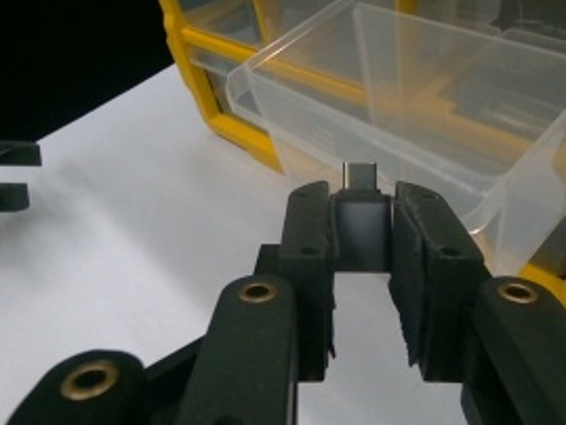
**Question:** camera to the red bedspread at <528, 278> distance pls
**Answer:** Not in the image.

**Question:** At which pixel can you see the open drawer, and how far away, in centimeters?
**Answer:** <428, 116>, 21.9 cm

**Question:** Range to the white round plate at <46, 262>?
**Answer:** Not in view.

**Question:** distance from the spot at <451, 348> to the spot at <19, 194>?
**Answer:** 38.9 cm.

